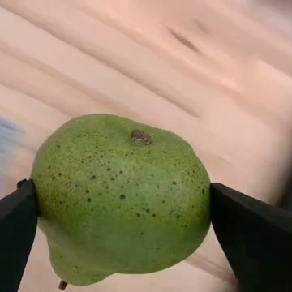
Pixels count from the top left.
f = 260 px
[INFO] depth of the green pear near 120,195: 0.087 m
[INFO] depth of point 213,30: 0.241 m
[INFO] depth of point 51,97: 0.200 m
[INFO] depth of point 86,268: 0.104 m
